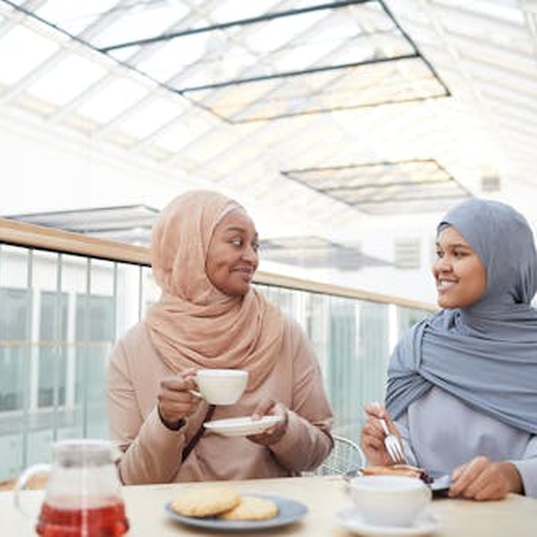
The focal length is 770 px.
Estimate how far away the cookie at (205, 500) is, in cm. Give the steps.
Opposite edges: (169, 505), (240, 499)
Real size ≈ 9.7 cm
Size in pixels = √((240 - 169)² + (505 - 499)²) = 71 px
Depth = focal length × real size / size in pixels = 770 × 9.7 / 71 = 105.2 cm
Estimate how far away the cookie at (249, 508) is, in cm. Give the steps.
Opposite edges: (222, 514), (277, 514)
Real size ≈ 7.5 cm
Size in pixels = 277 - 222 = 55 px
Depth = focal length × real size / size in pixels = 770 × 7.5 / 55 = 105.0 cm
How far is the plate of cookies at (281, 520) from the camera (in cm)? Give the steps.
Opposite edges: (164, 511), (307, 511)
Real size ≈ 19.2 cm
Size in pixels = 307 - 164 = 143 px
Depth = focal length × real size / size in pixels = 770 × 19.2 / 143 = 103.4 cm
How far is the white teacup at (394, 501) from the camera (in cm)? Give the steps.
Opposite edges: (349, 497), (431, 500)
Real size ≈ 10.2 cm
Size in pixels = √((431 - 349)² + (500 - 497)²) = 82 px
Depth = focal length × real size / size in pixels = 770 × 10.2 / 82 = 95.8 cm
